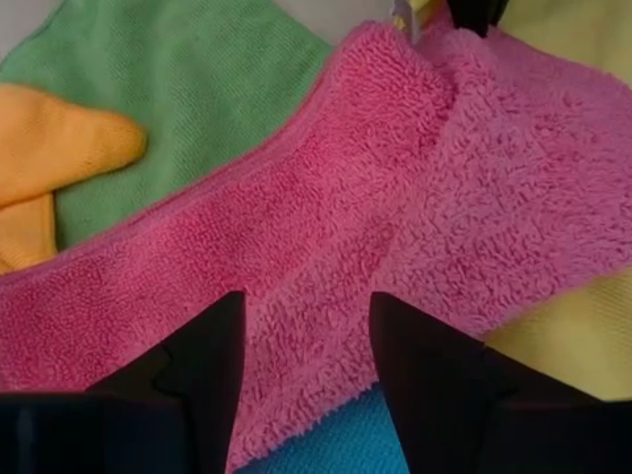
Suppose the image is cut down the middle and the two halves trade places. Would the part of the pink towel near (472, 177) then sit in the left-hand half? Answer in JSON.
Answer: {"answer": "yes"}
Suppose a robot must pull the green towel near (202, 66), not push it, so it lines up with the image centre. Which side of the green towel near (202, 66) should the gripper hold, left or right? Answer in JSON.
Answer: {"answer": "right"}
